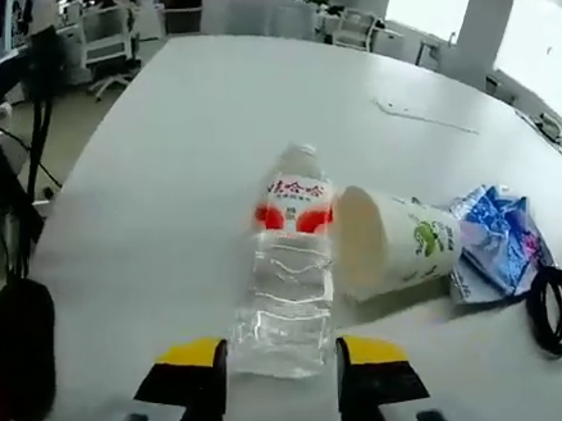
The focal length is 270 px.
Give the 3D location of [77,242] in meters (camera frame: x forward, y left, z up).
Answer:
(0.172, 0.165, -0.024)

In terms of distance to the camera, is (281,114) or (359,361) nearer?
(359,361)

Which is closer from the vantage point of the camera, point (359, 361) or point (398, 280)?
point (359, 361)

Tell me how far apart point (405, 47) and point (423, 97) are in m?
3.52

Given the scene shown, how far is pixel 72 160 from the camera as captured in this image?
1.35 metres

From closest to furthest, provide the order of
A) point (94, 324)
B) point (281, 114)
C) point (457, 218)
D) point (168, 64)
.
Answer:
1. point (94, 324)
2. point (457, 218)
3. point (281, 114)
4. point (168, 64)

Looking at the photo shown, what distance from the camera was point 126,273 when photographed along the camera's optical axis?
164 millimetres

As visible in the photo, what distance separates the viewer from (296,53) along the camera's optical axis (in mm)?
641

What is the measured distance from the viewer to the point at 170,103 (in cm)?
34.8

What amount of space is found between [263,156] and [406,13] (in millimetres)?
4459

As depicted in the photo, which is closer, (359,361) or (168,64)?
(359,361)

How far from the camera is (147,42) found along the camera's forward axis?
9.708 ft

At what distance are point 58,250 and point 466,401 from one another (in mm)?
332

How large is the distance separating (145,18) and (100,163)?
4.09 meters

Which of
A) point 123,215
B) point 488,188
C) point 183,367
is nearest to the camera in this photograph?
point 183,367

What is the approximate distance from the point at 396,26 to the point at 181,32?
321.3 centimetres

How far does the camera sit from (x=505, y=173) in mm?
373

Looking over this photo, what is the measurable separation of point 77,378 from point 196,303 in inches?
3.87

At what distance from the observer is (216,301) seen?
0.532 feet

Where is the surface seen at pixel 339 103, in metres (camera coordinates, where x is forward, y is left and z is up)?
(0.414, -0.096, 0.178)

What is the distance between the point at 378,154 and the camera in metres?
0.32

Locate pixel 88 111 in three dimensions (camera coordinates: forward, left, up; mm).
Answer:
(1788, 1651, 869)

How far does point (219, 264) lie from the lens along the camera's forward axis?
0.18m
